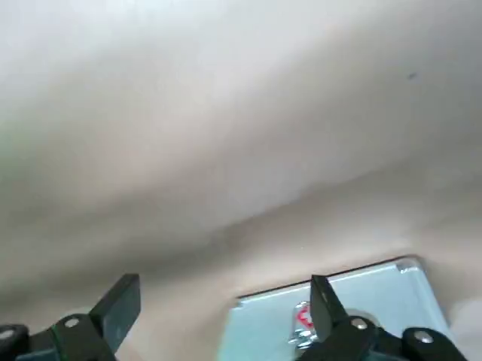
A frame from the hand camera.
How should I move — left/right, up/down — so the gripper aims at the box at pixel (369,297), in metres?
0.139 to the right, 0.086 down
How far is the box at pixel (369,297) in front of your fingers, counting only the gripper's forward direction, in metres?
0.141
